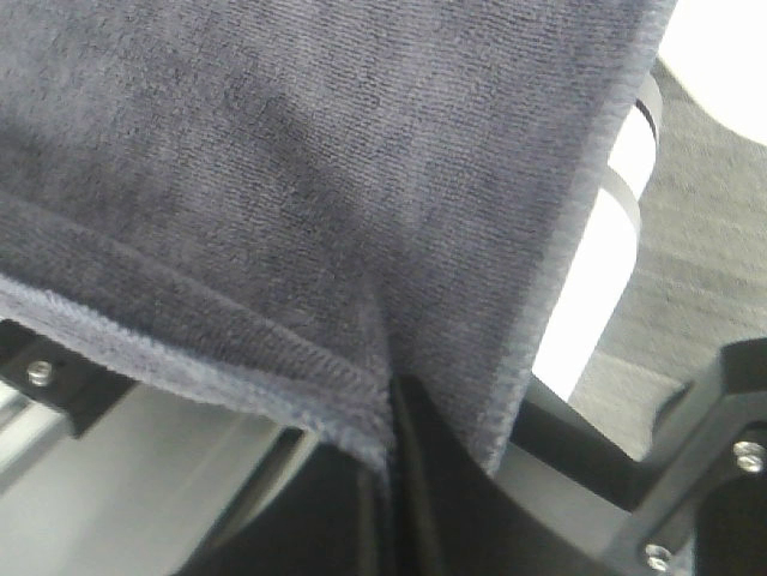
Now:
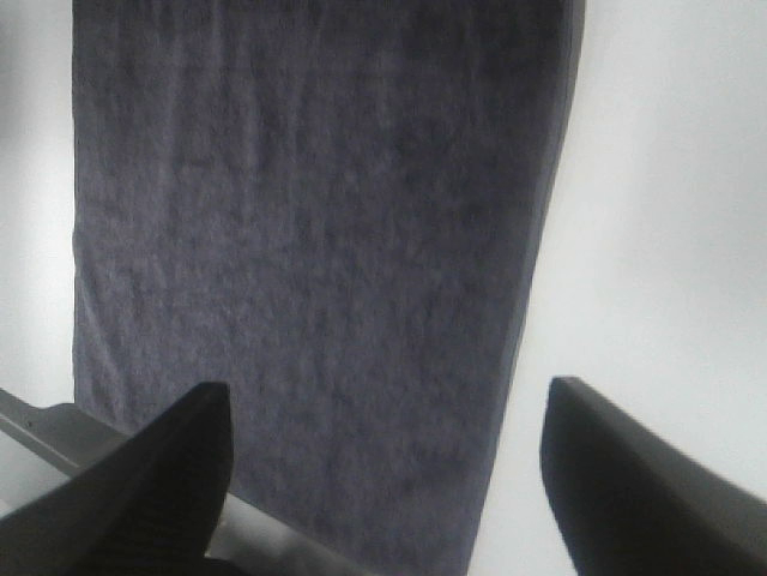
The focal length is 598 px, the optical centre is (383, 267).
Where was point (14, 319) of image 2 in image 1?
out of view
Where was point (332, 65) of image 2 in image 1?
out of view
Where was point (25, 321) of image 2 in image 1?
out of view
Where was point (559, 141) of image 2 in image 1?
out of view
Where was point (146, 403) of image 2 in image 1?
out of view
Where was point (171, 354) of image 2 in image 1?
out of view
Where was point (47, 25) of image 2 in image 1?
out of view
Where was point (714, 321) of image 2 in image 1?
out of view
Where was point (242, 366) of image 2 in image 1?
out of view
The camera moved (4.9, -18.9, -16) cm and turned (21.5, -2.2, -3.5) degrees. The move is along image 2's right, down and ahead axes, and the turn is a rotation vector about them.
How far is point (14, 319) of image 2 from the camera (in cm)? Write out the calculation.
Same point in image 1: out of view, so can't triangulate
Depth ≈ 48.7 cm
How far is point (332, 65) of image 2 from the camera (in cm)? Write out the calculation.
Same point in image 1: out of view, so can't triangulate
Depth ≈ 31.9 cm
